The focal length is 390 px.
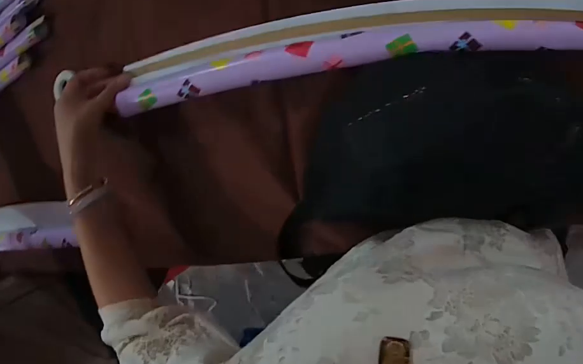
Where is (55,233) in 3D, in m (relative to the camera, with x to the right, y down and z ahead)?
(-0.362, 0.070, 0.510)

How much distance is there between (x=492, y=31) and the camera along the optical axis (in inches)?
11.10

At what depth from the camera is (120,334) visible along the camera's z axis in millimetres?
354

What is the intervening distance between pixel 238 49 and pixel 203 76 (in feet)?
0.142

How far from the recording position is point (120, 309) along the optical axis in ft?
1.198

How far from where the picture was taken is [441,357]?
0.198m

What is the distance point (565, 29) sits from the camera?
0.261 m

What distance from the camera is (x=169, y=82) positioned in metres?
0.386

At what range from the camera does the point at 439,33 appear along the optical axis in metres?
0.296

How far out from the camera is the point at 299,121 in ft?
1.250

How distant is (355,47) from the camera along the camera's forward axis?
321 millimetres

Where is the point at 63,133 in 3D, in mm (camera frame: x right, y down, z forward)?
(-251, -54, 371)

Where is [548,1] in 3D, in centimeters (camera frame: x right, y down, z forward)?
(21.2, -16.4, 25.9)

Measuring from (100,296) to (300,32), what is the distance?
337 millimetres
